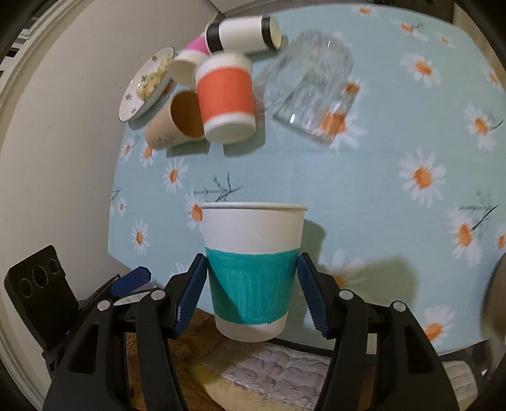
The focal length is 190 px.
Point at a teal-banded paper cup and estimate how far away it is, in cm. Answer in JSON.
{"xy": [252, 242], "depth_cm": 10.1}
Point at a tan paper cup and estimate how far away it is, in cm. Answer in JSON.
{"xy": [178, 123], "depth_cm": 19.9}
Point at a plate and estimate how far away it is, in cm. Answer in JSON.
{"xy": [132, 107], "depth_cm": 36.8}
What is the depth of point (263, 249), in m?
0.102
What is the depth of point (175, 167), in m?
0.271
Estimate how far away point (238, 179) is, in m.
0.216
